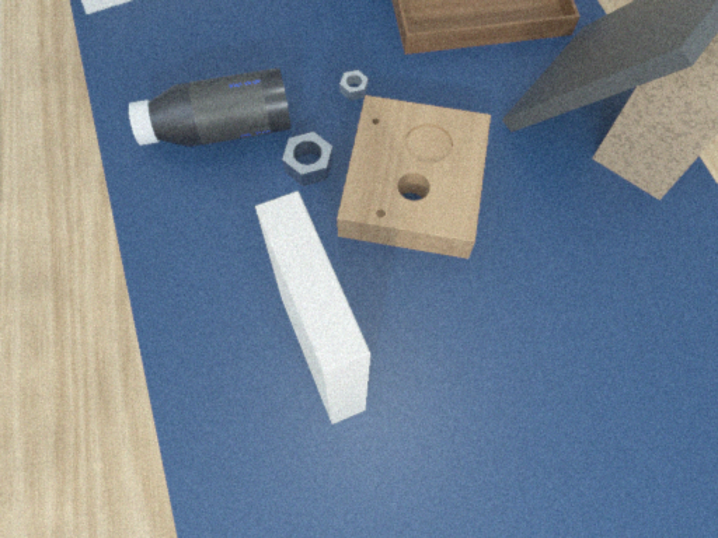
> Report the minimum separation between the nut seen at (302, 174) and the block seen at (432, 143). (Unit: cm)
1.6
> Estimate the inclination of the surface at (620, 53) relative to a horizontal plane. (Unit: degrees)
58
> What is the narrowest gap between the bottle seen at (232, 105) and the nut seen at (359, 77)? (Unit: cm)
4.4
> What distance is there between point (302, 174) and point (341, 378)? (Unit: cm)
19.2
